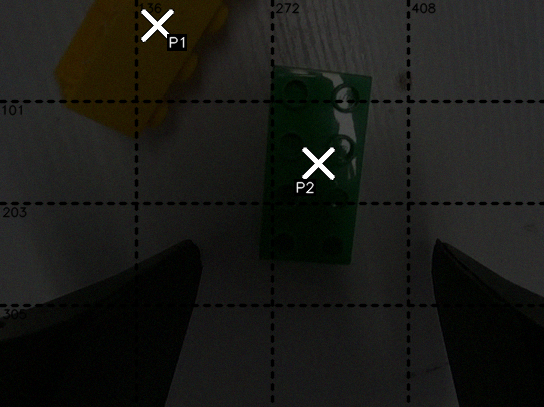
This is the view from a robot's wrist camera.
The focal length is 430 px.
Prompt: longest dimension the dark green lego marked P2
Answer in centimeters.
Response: 6.1 cm

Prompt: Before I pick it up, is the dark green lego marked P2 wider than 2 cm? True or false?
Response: true

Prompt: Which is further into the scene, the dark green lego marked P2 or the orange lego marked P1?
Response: the dark green lego

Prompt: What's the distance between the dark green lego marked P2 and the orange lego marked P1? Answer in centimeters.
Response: 5.9 cm

